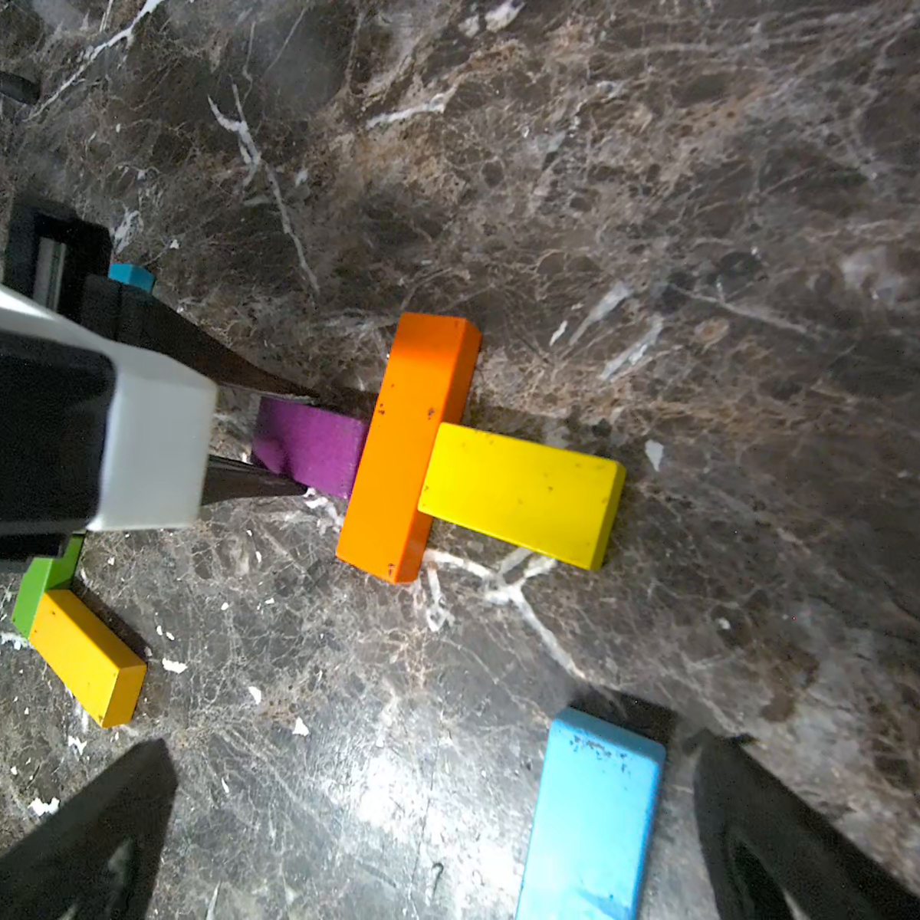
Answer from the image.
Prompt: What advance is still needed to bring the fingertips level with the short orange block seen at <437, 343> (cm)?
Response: 12.0

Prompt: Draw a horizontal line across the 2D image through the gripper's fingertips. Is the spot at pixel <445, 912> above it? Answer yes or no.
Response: no

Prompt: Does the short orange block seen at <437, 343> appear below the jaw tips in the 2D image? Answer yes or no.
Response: no

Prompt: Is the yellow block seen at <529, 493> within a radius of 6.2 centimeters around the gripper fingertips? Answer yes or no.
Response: no

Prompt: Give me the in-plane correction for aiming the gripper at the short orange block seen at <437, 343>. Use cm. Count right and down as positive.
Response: +0.4, -4.4

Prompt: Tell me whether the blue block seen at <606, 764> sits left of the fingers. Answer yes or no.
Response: no

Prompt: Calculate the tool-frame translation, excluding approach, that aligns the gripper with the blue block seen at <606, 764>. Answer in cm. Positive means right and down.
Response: +4.7, +3.7

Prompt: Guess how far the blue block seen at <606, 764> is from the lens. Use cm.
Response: 13.6

